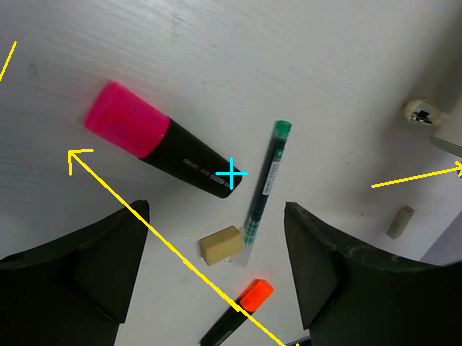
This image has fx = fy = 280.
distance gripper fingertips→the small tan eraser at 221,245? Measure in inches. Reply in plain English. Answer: Estimated at 3.4 in.
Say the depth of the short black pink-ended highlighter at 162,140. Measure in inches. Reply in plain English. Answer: The short black pink-ended highlighter at 162,140 sits about 5.8 in away.
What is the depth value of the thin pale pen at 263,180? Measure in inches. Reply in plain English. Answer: I'd say 8.9 in.
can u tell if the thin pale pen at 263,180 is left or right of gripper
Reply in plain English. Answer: Should be right.
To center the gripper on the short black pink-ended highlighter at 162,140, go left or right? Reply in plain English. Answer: Left, that's it.
